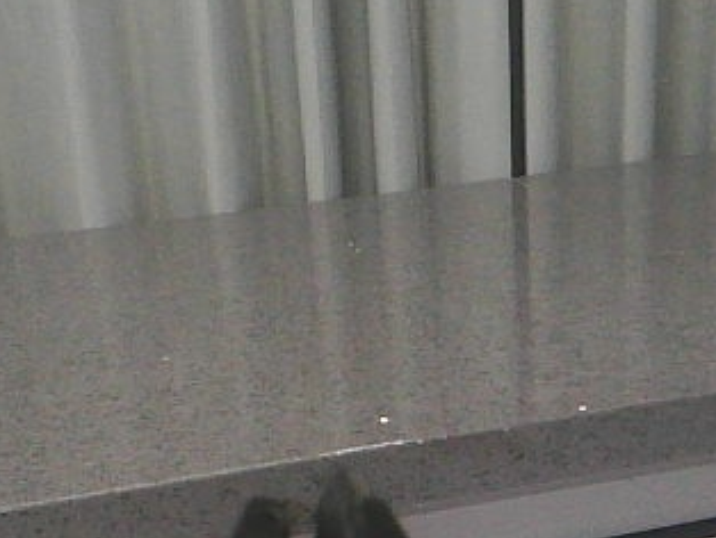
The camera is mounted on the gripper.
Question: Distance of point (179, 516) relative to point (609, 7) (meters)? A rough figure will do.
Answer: 0.91m.

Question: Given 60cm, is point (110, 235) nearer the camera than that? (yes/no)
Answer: No.

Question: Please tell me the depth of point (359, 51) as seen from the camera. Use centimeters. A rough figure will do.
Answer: 124cm.

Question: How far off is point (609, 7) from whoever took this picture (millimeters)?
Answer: 1295mm.

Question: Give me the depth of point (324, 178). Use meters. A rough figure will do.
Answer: 1.24m.

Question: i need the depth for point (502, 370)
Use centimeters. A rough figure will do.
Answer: 69cm.

